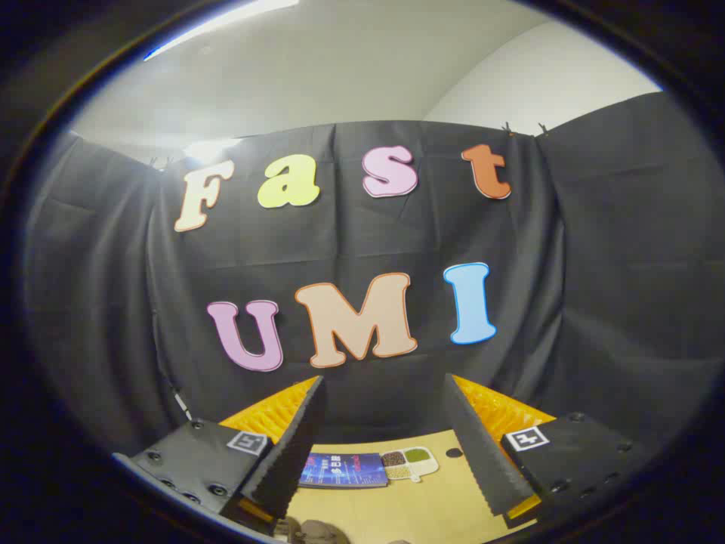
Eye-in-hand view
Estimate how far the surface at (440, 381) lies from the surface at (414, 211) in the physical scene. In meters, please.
~0.714 meters

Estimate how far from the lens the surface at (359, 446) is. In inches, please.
~22.9 inches

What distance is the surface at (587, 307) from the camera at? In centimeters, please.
~68.7 centimeters

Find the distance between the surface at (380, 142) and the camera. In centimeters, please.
~87.2 centimeters

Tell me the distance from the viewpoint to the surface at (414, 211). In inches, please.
~33.4 inches

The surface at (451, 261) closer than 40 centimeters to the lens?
no

